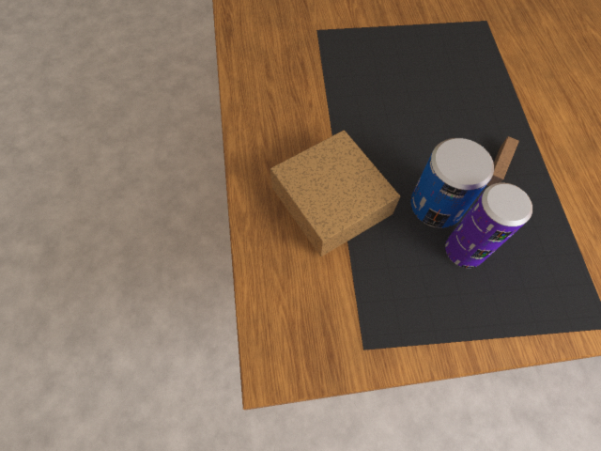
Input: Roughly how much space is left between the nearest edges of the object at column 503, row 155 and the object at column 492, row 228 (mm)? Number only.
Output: 88
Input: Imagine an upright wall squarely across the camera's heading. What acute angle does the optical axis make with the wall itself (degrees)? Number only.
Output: 26
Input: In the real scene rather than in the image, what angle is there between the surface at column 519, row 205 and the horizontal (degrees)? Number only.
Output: 0
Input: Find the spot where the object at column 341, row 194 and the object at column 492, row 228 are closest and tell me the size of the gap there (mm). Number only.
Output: 80
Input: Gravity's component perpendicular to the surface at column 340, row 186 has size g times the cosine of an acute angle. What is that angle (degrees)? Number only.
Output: 0
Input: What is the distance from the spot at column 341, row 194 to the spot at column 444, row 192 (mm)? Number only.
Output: 127
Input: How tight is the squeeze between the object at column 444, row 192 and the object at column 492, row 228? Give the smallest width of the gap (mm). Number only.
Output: 11
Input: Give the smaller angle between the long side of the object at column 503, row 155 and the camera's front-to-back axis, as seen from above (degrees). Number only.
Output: 29
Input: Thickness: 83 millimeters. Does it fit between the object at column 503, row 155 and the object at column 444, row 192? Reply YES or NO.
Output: NO
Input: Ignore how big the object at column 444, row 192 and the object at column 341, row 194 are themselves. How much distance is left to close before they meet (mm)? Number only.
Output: 28
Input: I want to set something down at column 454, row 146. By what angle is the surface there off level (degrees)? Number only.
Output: 0
